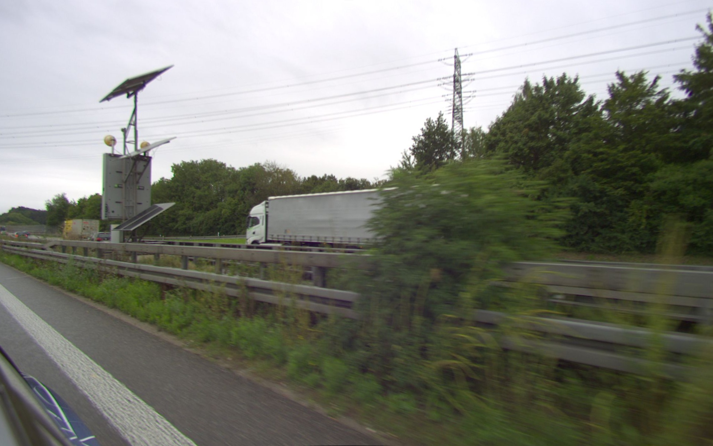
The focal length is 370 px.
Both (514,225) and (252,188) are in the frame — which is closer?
(514,225)

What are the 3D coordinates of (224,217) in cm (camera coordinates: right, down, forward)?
(-2551, -83, 7457)

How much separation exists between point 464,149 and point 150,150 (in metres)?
46.8

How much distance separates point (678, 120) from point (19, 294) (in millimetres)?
30001

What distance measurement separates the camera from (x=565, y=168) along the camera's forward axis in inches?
933

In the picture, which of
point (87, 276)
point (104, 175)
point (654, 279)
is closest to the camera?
point (654, 279)

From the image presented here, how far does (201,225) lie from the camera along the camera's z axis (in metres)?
78.8

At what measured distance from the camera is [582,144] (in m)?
24.6

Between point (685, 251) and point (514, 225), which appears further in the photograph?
point (514, 225)

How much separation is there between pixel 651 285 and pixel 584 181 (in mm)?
23062

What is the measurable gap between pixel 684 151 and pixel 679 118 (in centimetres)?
188

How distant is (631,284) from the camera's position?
2.75 m

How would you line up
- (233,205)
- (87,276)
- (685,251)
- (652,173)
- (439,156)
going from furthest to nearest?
(233,205)
(439,156)
(652,173)
(87,276)
(685,251)

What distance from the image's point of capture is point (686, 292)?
242 cm

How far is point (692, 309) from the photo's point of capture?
11.9 ft

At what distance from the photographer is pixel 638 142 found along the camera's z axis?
854 inches

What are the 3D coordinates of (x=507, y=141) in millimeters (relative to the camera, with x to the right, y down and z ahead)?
(11578, -5799, 27415)

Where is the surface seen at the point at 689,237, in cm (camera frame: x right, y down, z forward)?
(195, 9, 214)

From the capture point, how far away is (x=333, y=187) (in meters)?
64.3

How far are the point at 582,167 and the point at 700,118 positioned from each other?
604 cm

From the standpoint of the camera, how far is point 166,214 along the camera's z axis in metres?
13.1

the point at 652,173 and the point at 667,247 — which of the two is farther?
the point at 652,173

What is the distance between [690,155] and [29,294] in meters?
31.0
